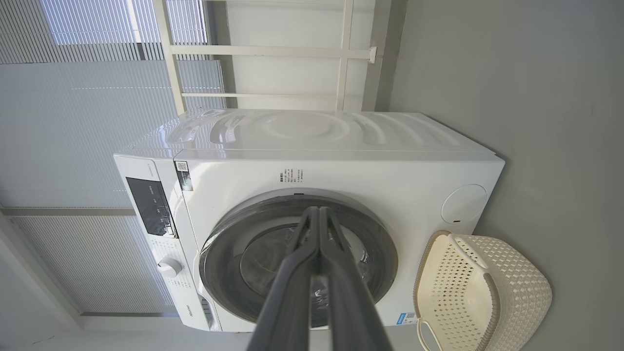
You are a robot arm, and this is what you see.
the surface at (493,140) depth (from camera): 21.0 inches
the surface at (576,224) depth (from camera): 14.2 inches
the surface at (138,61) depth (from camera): 44.6 inches
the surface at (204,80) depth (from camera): 44.6 inches
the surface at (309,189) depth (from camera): 18.5 inches
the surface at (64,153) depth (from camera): 51.3 inches
